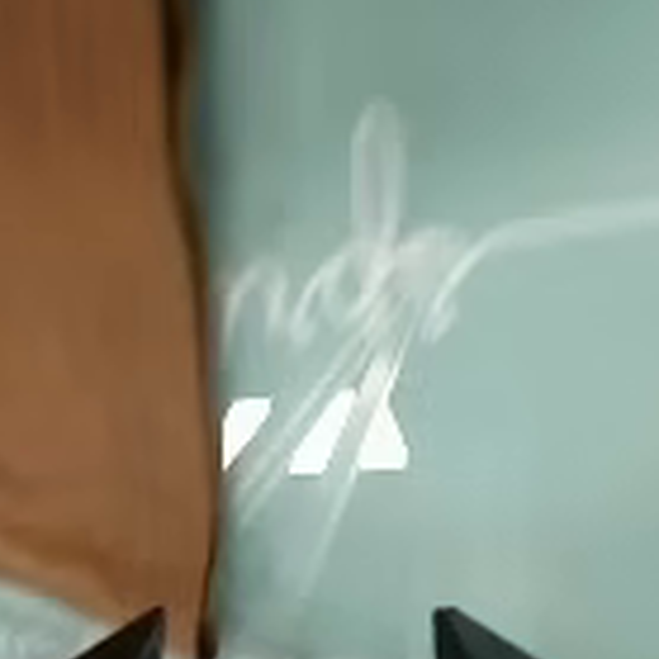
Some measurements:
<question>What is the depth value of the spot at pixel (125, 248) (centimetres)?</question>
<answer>23.9 centimetres from the camera.</answer>
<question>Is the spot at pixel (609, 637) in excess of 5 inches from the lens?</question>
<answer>Yes.</answer>
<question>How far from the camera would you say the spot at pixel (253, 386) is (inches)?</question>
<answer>The camera is 9.7 inches from the spot at pixel (253, 386).</answer>
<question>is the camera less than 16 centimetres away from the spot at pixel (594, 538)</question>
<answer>No.</answer>
